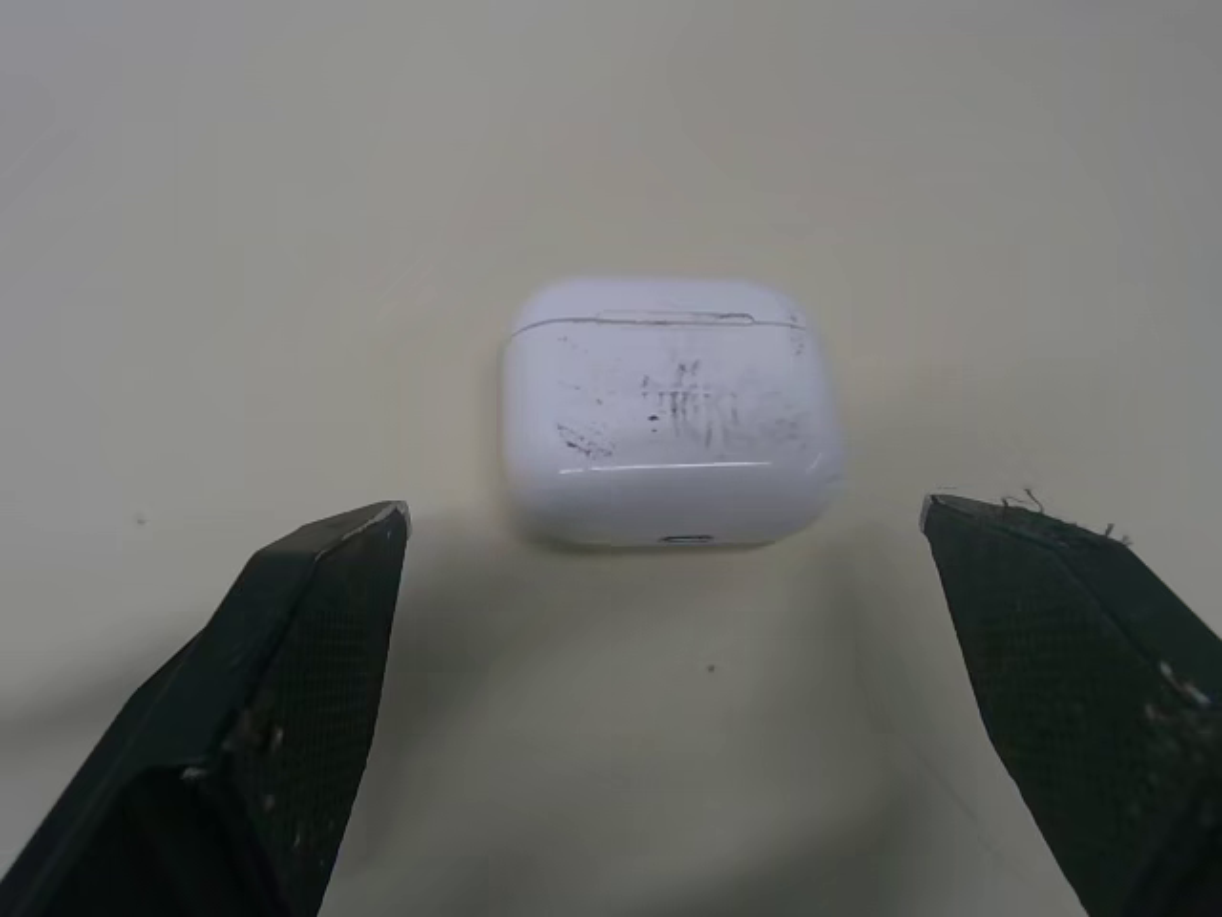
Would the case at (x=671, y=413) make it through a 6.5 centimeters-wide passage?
yes
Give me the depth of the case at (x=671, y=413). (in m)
0.100 meters.
